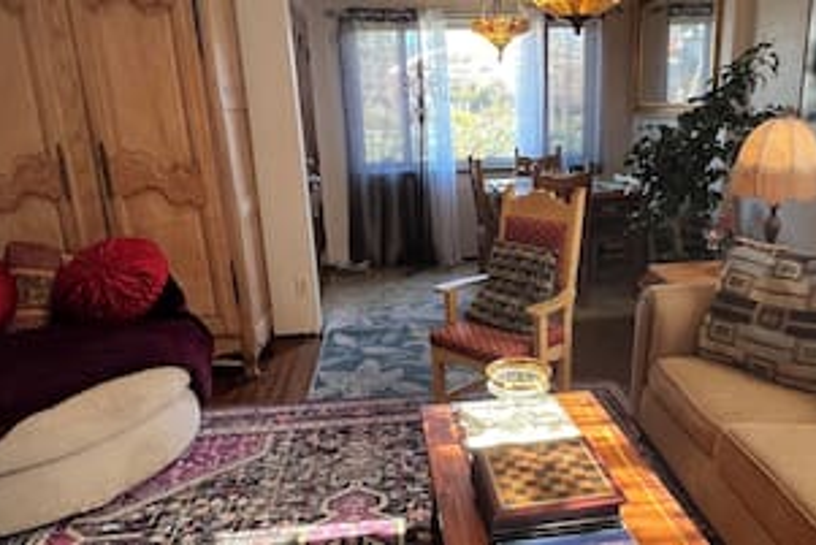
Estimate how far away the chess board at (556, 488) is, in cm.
145.4
